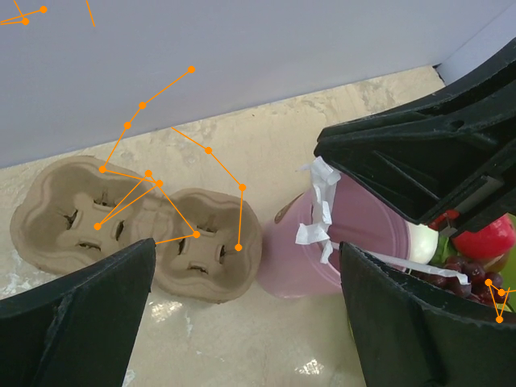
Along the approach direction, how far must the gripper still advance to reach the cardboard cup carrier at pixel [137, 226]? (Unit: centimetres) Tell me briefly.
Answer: About 9 cm, forward only.
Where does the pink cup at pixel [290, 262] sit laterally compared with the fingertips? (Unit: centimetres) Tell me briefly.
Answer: It comes to 3 cm right.
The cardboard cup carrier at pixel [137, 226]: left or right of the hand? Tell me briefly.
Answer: The answer is left.
